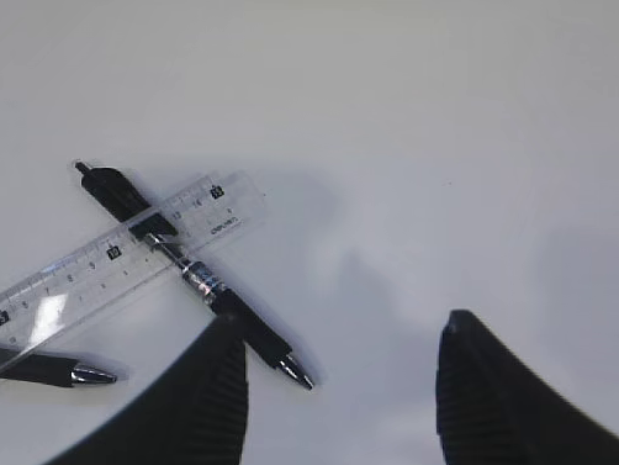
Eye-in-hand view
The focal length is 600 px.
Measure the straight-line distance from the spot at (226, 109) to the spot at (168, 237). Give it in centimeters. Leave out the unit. 7
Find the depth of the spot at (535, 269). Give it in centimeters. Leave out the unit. 26
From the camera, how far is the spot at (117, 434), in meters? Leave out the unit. 0.08
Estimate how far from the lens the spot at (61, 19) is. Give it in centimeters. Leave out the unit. 32
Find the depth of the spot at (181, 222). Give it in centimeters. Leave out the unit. 27
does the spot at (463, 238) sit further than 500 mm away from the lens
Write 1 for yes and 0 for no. 0
